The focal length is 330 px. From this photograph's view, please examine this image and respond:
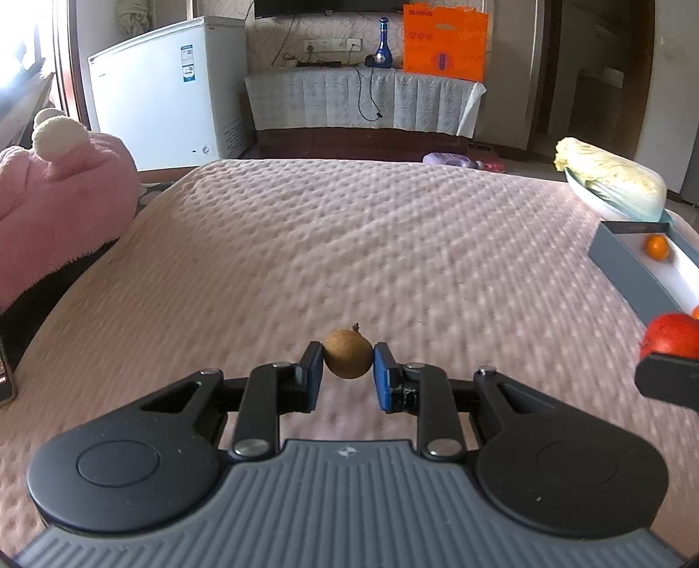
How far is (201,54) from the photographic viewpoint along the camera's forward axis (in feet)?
3.817

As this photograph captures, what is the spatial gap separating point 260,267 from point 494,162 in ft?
5.930

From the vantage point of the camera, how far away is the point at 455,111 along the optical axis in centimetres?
143.8

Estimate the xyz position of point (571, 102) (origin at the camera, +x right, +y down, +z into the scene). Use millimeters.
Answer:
(2302, -1776, 2428)

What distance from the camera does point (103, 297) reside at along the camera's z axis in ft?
0.743

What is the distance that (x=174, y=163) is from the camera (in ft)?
5.043

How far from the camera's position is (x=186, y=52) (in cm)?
114.8

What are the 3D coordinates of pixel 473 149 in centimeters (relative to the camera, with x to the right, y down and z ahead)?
(73.0, -72.8, 171.6)

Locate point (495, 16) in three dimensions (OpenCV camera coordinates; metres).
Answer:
(0.873, -1.530, 1.330)

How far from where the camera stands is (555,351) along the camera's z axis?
19.3cm

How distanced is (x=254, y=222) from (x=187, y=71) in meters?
1.463

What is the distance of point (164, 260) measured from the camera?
269 mm

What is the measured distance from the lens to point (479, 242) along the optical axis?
0.295 meters

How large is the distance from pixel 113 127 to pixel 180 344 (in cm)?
193.2

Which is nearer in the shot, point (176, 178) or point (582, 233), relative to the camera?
point (582, 233)

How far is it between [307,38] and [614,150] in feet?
8.314

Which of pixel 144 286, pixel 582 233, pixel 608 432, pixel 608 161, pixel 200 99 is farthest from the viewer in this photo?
pixel 200 99

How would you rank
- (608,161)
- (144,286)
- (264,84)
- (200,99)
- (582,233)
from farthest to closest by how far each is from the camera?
(264,84), (200,99), (608,161), (582,233), (144,286)

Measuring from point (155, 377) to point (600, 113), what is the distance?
340.8 centimetres

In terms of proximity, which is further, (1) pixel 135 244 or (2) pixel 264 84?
(2) pixel 264 84

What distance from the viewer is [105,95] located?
4.073ft

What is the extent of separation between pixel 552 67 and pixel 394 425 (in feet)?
11.742

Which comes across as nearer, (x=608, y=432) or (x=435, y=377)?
(x=608, y=432)
